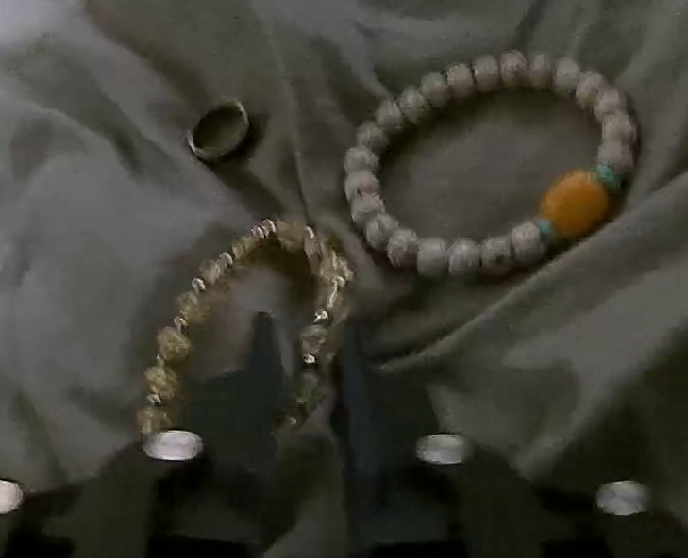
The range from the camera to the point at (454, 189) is 13.6 cm.
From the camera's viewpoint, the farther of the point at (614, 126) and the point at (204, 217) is the point at (204, 217).
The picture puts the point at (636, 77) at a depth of 12.2 cm.
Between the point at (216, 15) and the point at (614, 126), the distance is 12.7 cm.
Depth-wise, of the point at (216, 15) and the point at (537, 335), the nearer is the point at (537, 335).
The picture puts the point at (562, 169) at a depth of 12.6 cm.
